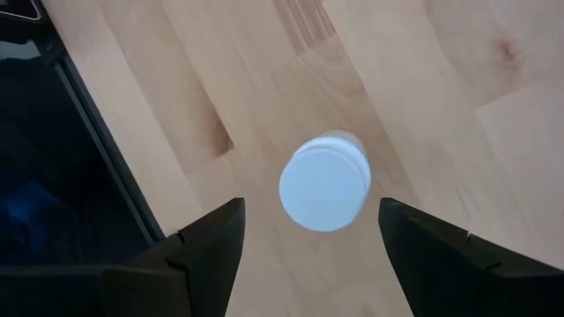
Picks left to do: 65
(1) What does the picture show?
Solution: A black gripper's two fingers are held over a wooden surface, with a small white-capped object between them and a dark area at the left.
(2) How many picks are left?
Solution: There are 65 picks left to do.
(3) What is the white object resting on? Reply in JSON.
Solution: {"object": "white object", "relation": "on", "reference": "wooden surface"}
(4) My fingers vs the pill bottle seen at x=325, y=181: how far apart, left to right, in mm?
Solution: 6 millimetres right
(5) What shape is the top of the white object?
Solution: Its top is round.
